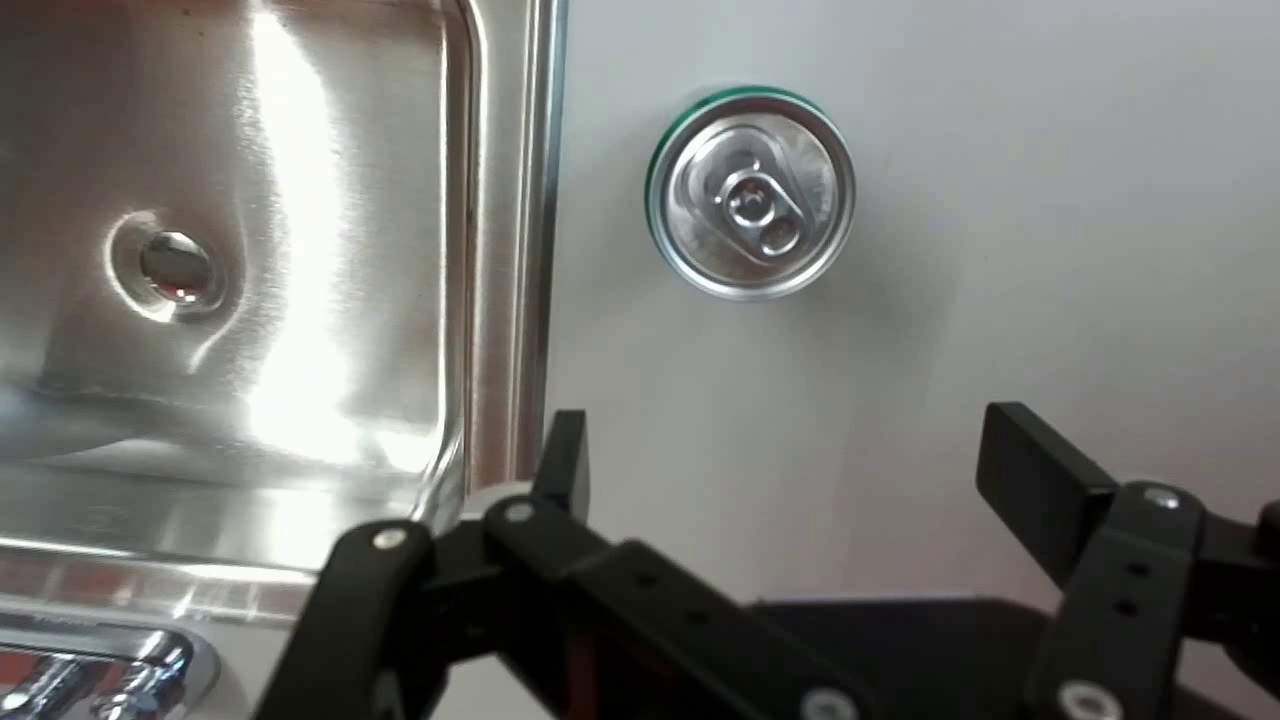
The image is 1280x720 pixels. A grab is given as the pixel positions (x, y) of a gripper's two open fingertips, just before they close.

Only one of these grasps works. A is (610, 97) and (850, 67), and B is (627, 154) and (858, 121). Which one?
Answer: B

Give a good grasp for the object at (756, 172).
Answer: [[646, 246], [852, 132]]

